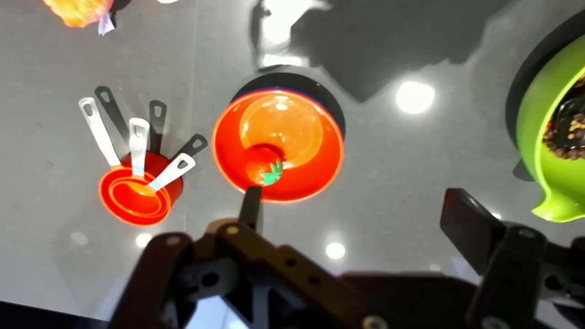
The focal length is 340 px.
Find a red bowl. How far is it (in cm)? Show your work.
Location: (275, 119)
Edges: (212, 137), (342, 155)
Size in the image = sqrt((342 - 212)^2 + (155 - 137)^2) = 131 px
True size ≈ 14.0 cm
Distance from the camera = focal length * true size / size in the image = 340 * 14.0 / 131 = 36.3 cm
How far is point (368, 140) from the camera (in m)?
0.396
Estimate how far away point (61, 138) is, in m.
0.428
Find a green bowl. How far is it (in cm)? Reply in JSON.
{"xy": [557, 172], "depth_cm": 36.9}
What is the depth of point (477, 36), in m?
0.332
